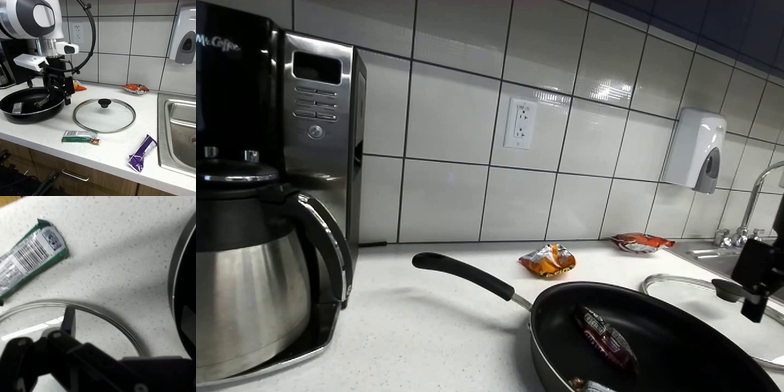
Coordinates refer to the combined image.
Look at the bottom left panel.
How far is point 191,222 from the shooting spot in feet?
0.65

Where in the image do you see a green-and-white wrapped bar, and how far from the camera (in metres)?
(22, 261), 0.220 metres

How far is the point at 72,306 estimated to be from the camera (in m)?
0.27

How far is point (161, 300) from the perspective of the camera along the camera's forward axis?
268 mm

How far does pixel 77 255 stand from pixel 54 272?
39 millimetres

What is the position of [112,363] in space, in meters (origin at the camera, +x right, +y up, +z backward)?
(0.006, -0.029, -0.084)

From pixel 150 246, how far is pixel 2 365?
8.23 inches

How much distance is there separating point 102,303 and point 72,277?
0.05 metres

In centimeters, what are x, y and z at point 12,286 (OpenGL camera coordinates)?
(-10.1, 0.9, -23.1)

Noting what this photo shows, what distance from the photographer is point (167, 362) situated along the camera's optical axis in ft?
0.30

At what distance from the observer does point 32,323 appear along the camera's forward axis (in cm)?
28.0

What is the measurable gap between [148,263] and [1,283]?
0.587 feet

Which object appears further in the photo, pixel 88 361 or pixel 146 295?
pixel 146 295

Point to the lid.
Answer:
(103, 337)

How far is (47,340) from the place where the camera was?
11.0 cm

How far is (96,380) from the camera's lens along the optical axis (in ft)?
0.27

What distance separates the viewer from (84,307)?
0.27m

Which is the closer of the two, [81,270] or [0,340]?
[81,270]

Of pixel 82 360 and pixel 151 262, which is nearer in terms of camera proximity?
pixel 82 360
